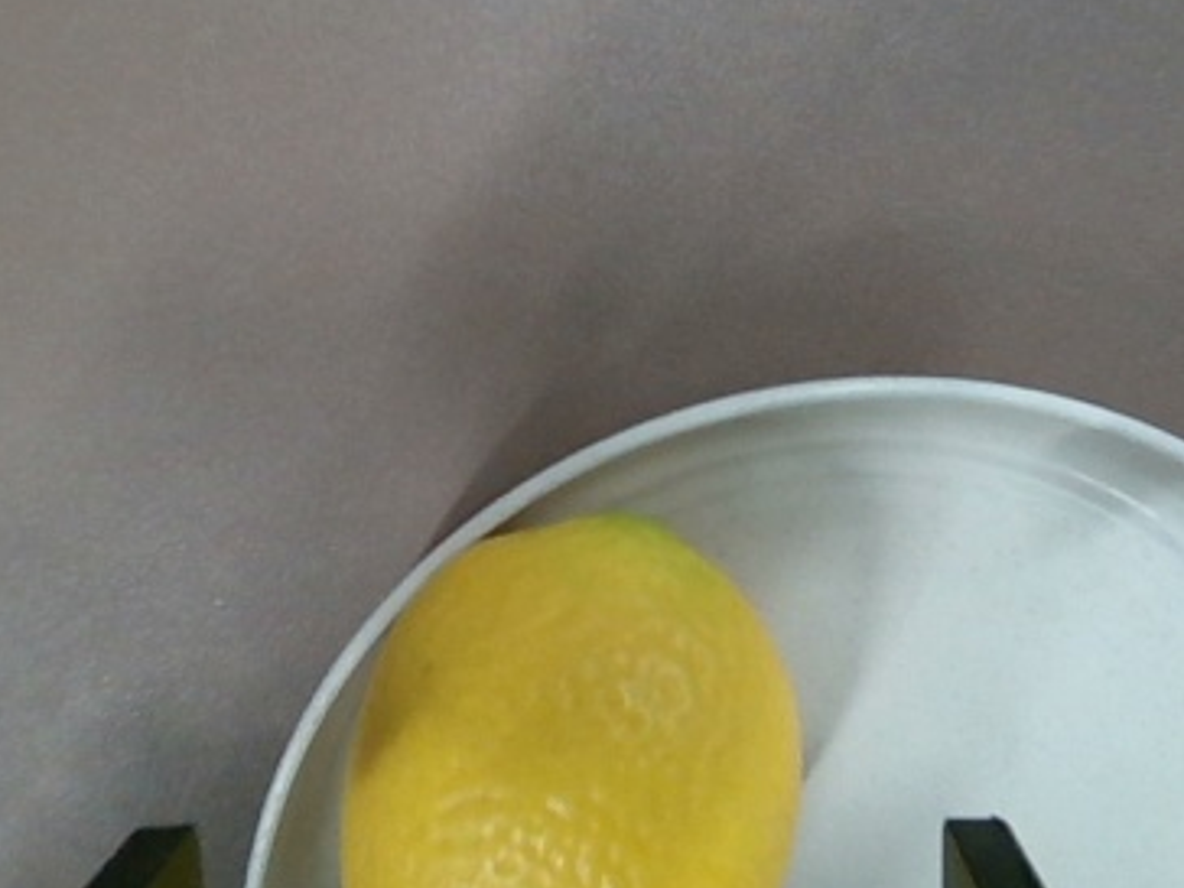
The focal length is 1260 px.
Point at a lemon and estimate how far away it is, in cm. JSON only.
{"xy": [570, 811], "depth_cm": 16.2}
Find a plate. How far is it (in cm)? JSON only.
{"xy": [1172, 671], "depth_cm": 21.5}
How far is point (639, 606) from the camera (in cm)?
17.4
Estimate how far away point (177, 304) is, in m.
0.209
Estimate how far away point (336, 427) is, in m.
0.214
